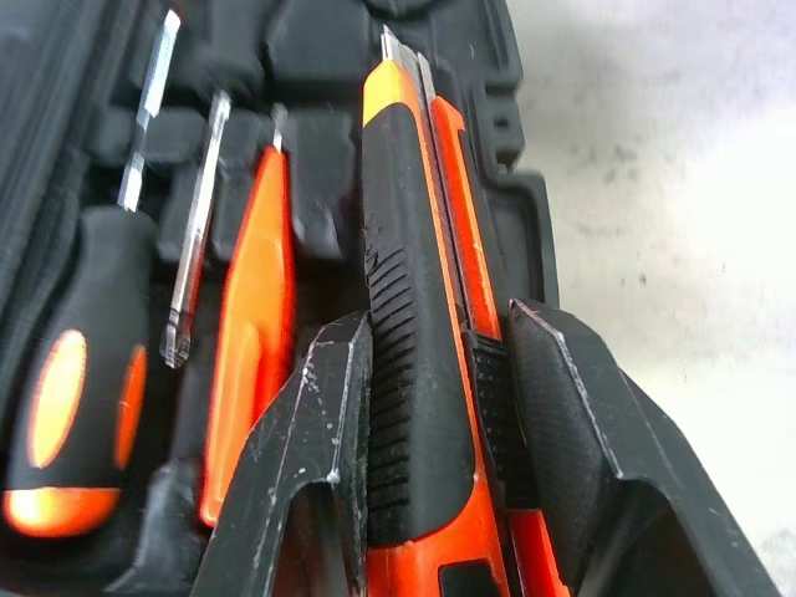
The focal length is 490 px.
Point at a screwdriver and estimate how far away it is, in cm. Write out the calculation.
Location: (258, 311)
Endpoints: (222, 312), (294, 320)
Size in pixels = √((294 - 222)² + (320 - 312)²) = 72 px
Real size ≈ 1.7 cm
Distance = focal length · real size / size in pixels = 490 · 1.7 / 72 = 11.6 cm
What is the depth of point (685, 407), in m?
0.14
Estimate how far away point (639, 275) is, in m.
0.16
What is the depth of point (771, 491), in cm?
13.2
